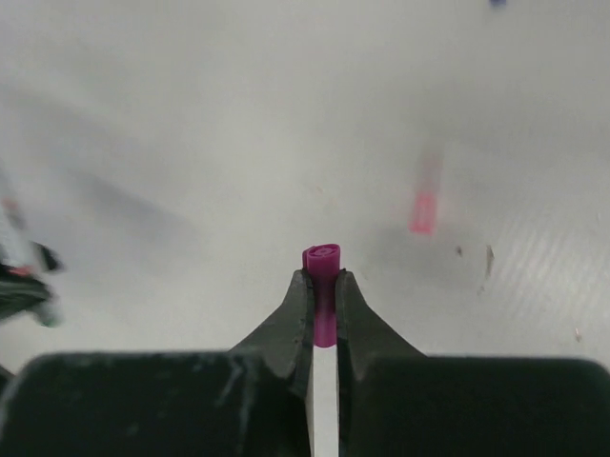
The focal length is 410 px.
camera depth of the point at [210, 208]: 277mm
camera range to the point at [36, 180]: 335mm
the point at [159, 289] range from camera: 294mm
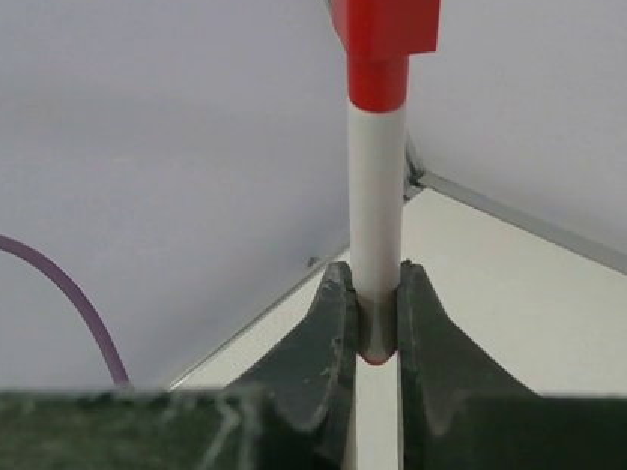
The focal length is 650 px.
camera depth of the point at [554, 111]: 607mm
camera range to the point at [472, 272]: 729mm
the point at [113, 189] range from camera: 748mm
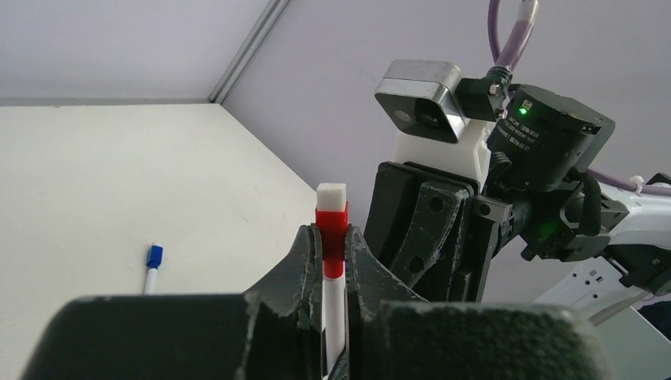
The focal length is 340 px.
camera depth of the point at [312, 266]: 99mm
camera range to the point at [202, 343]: 33mm
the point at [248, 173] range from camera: 687mm
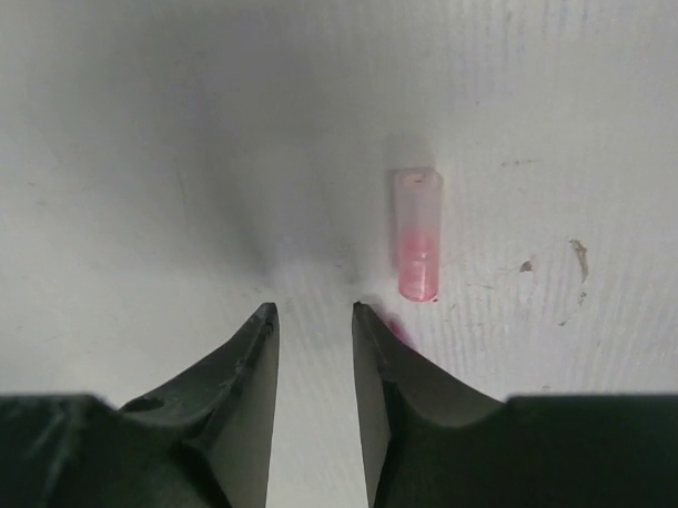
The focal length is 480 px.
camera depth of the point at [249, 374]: 90mm
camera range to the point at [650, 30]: 112mm
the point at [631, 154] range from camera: 130mm
